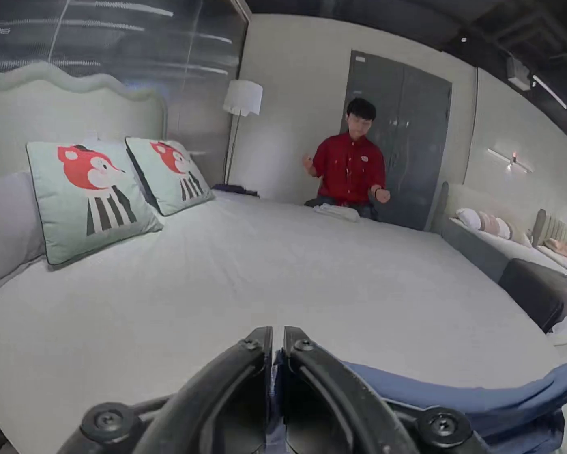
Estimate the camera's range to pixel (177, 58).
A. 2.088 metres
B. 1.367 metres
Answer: B.
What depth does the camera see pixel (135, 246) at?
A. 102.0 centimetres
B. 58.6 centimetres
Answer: B.
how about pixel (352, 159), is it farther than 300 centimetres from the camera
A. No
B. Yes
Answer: A.
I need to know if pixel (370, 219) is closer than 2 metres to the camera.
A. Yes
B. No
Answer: A.
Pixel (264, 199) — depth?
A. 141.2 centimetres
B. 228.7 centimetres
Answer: A.
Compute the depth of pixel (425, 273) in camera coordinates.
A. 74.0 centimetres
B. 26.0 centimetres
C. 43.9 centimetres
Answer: A.
